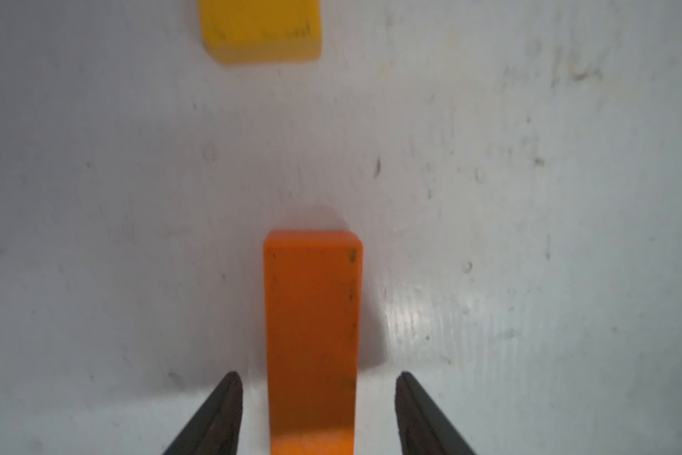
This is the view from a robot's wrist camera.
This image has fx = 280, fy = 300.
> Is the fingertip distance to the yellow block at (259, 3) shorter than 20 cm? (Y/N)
Y
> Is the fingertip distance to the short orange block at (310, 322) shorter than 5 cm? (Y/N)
Y
